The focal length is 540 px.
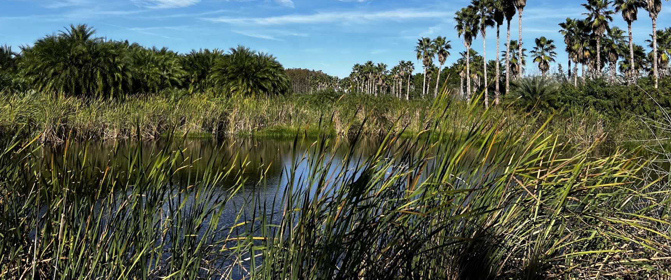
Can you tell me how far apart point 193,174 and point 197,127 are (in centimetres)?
1109

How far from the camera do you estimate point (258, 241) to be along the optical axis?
224 inches

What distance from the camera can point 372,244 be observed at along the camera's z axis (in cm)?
273

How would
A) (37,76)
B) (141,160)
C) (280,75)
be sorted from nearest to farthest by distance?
(141,160), (37,76), (280,75)

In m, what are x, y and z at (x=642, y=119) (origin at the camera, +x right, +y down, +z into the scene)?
(3.04, -0.20, 5.35)

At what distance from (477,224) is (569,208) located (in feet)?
3.50

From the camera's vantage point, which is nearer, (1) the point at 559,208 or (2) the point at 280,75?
(1) the point at 559,208

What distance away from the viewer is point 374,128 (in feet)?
74.2

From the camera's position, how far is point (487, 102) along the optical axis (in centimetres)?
3433

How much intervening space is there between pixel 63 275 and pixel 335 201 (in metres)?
1.24

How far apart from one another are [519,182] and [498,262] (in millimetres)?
613

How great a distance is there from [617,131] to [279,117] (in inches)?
605

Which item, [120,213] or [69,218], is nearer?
[69,218]

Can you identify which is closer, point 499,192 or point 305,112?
point 499,192

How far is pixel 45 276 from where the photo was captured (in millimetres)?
2587

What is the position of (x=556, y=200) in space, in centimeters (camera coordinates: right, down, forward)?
(114, 31, 277)

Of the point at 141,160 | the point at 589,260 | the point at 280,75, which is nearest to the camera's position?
the point at 141,160

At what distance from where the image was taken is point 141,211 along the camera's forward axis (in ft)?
8.07

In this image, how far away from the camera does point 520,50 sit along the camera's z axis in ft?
134

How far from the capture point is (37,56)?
2630cm

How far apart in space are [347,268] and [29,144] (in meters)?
1.73

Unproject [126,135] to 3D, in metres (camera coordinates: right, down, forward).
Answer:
(-7.50, -0.15, 19.17)

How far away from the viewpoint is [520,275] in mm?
2931
